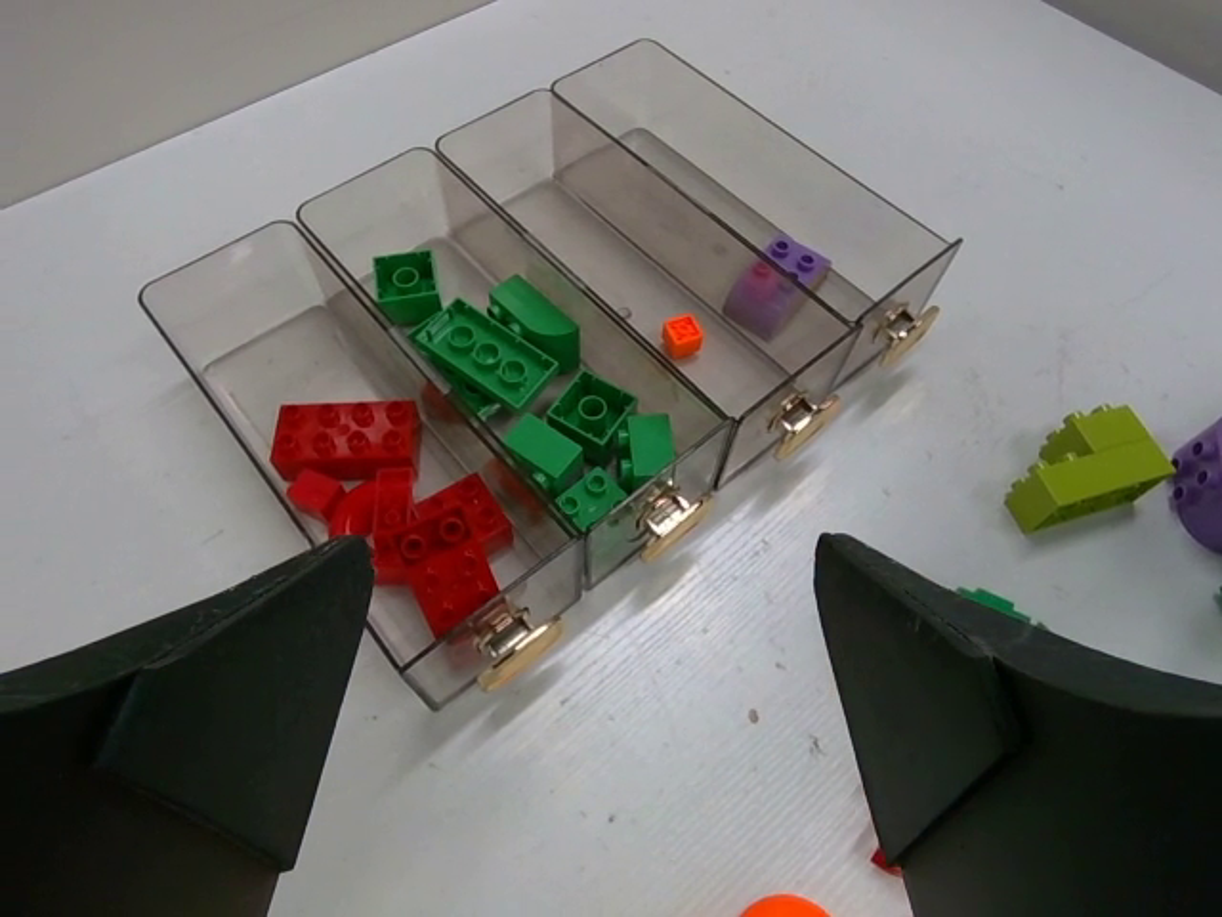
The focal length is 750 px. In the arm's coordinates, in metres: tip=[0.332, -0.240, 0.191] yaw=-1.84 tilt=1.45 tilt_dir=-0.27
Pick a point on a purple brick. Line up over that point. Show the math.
Purple brick: at (1186, 486)
Going straight down, the gripper lands at: (592, 744)
Offset right in the picture ≈ 0.285 m
Offset up in the picture ≈ 0.116 m
Picture right, in the arm's axes = (cos(yaw), sin(yaw)) = (cos(-1.84), sin(-1.84)) = (-0.266, -0.964)
Picture up, in the arm's axes = (-sin(yaw), cos(yaw)) = (0.964, -0.266)
Move = offset right × picture right + offset up × picture up = 0.285 × (-0.266, -0.964) + 0.116 × (0.964, -0.266) = (0.036, -0.306) m
New position = tip + move = (0.332, -0.240) + (0.036, -0.306) = (0.368, -0.546) m
Distance to move = √(0.036² + (-0.306)²) = 0.308 m
Lined up to begin with (within 0.02 m)? 0.308 ≥ 0.02, so no
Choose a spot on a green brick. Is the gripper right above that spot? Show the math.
Green brick: at (520, 306)
Going straight down, the gripper lands at: (592, 744)
Offset right in the picture ≈ -0.038 m
Offset up in the picture ≈ 0.196 m
Picture right, in the arm's axes = (cos(yaw), sin(yaw)) = (cos(-1.84), sin(-1.84)) = (-0.266, -0.964)
Picture up, in the arm's axes = (-sin(yaw), cos(yaw)) = (0.964, -0.266)
Move = offset right × picture right + offset up × picture up = -0.038 × (-0.266, -0.964) + 0.196 × (0.964, -0.266) = (0.199, -0.016) m
New position = tip + move = (0.332, -0.240) + (0.199, -0.016) = (0.531, -0.256) m
Distance to move = √(0.199² + (-0.016)²) = 0.200 m
Lined up (within 0.02 m)? 0.200 ≥ 0.02, so no
